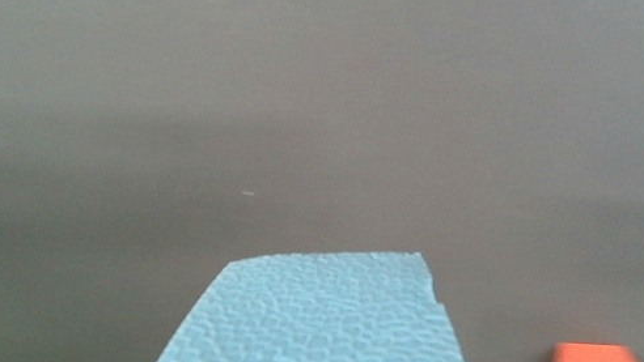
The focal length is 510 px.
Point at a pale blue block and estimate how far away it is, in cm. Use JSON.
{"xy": [312, 348], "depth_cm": 9.9}
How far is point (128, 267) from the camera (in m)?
0.531
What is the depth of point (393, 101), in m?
0.455
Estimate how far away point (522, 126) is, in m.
0.452
